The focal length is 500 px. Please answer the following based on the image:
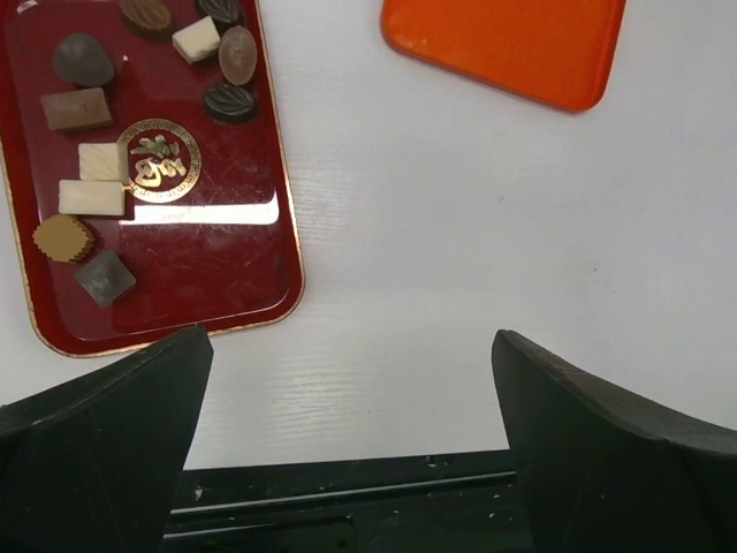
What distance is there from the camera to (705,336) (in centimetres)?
42.3

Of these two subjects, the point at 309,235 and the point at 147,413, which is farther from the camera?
the point at 309,235

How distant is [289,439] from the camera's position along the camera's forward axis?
0.350m

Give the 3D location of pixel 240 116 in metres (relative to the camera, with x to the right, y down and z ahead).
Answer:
(-0.086, -0.106, 0.334)

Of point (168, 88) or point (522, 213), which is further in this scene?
point (522, 213)

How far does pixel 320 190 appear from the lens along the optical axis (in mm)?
355

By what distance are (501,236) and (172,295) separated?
24.3cm

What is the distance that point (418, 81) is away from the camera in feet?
1.218

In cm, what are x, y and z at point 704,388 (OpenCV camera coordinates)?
(28.8, 9.6, 42.3)

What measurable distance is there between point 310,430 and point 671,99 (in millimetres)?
398

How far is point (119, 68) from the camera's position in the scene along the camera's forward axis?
12.78 inches

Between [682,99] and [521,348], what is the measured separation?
1.345 ft

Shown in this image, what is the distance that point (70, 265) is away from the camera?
318mm

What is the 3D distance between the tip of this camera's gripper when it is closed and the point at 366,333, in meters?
0.214

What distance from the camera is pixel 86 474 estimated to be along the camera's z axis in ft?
0.274

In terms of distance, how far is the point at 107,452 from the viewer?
0.296 ft

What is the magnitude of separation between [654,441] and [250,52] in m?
0.333

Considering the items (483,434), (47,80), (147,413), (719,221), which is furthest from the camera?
(719,221)

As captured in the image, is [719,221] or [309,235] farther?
[719,221]

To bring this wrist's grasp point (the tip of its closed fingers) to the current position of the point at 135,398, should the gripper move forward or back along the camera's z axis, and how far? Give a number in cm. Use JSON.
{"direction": "back", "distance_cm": 4.9}

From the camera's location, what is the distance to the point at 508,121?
38.6 centimetres

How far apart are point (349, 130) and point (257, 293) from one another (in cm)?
13.3

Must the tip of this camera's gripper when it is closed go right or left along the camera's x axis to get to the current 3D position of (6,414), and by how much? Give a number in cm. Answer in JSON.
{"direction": "left", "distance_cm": 5.6}

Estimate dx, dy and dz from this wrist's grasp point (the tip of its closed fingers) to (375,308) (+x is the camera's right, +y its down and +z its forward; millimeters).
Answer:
(10, 5, 214)

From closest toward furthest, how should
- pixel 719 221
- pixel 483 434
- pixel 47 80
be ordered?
1. pixel 47 80
2. pixel 483 434
3. pixel 719 221

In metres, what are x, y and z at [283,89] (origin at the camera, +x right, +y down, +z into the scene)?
(-0.059, -0.131, 0.350)

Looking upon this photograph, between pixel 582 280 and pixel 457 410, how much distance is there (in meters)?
0.144
